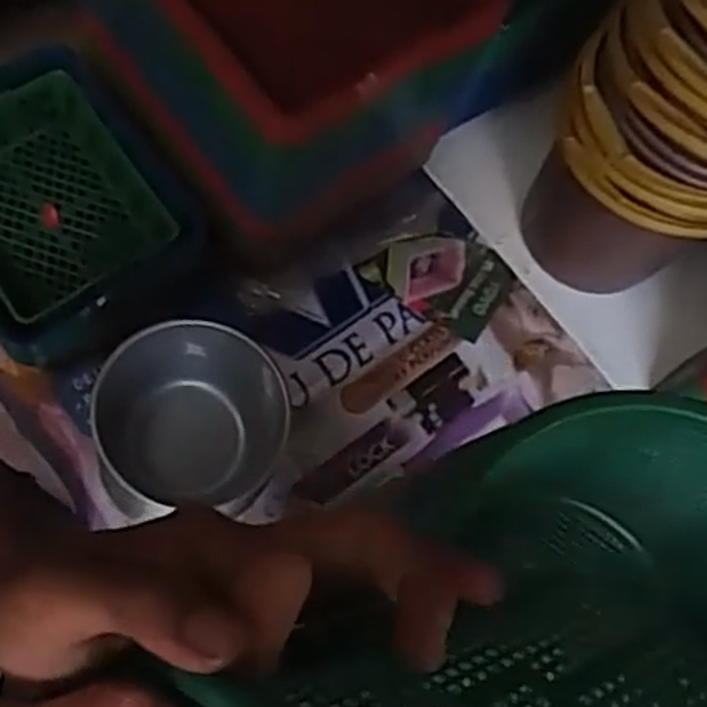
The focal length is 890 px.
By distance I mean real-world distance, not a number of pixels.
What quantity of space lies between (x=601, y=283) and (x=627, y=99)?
1.073 feet

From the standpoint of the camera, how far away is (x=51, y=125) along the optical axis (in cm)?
108.5

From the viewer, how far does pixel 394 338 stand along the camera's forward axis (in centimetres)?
116.9

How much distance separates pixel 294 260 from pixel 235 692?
945 mm

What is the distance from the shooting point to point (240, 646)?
21.6cm

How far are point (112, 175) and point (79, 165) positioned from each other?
0.06m

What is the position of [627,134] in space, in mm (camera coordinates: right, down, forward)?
(259, -211, 921)

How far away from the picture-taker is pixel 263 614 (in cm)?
22.5

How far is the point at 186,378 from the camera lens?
0.92 metres

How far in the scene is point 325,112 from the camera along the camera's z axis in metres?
0.85

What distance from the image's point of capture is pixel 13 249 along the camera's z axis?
1.03m

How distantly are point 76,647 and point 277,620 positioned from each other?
0.214 feet

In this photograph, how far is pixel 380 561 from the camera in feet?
0.84

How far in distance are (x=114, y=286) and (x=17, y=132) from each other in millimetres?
247

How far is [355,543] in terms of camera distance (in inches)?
10.19

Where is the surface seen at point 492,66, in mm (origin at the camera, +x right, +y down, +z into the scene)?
(157, -338, 1104)

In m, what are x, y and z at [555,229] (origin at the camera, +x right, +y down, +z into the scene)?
(0.249, -0.155, 1.187)
